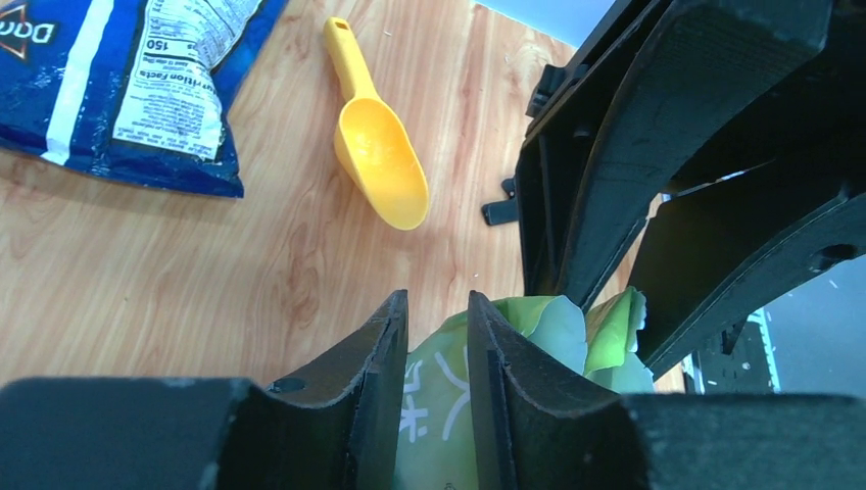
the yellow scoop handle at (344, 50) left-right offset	Left: 84 millimeters
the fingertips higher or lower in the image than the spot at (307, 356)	Higher
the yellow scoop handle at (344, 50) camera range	384 millimeters
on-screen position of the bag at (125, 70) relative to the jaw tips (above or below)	Above
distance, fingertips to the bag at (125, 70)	269 millimeters
